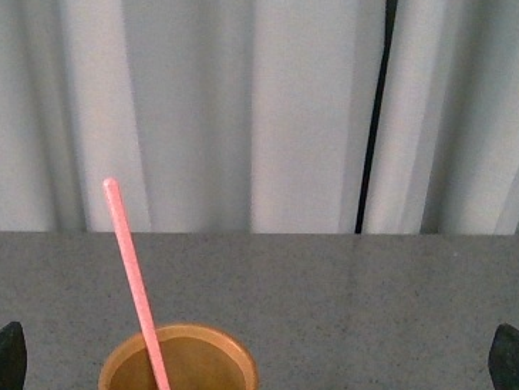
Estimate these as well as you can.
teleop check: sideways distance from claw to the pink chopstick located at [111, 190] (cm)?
Left by 5.6 centimeters.
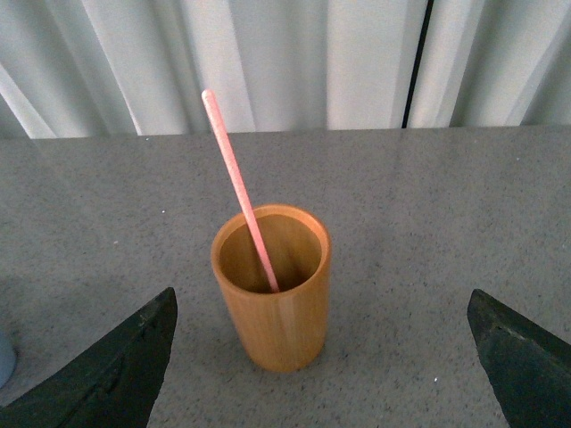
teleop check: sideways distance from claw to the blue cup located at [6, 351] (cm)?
Left by 26.5 centimeters.
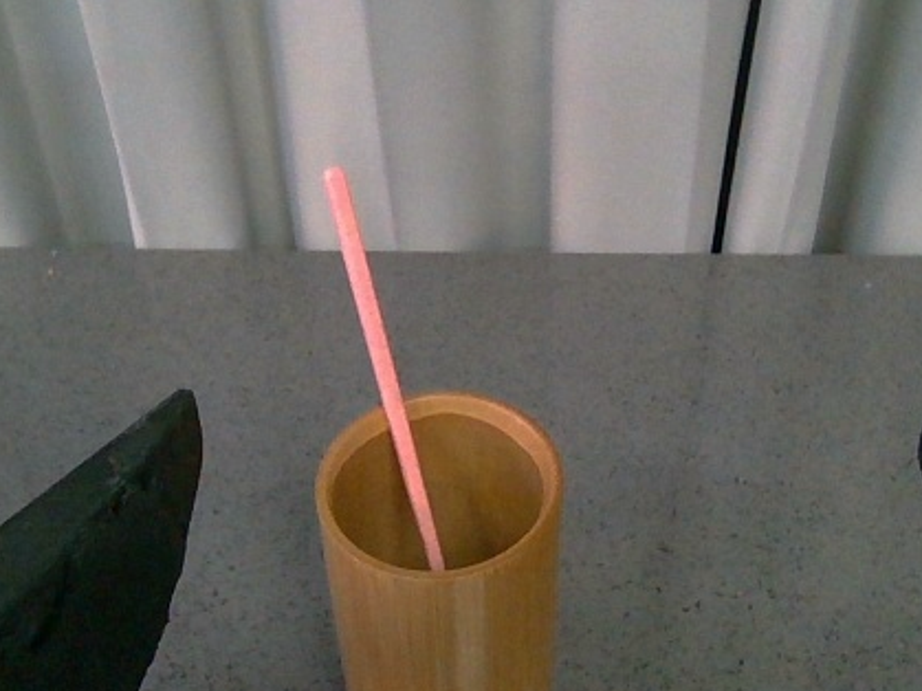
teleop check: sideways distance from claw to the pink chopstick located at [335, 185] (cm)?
Left by 5.6 centimeters.
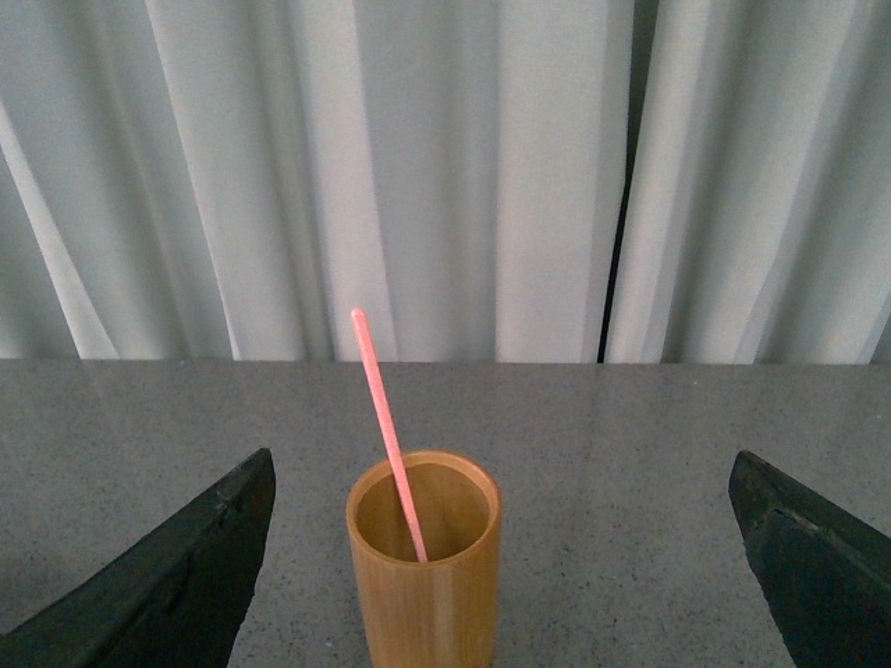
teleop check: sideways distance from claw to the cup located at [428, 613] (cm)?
Left by 1.7 centimeters.
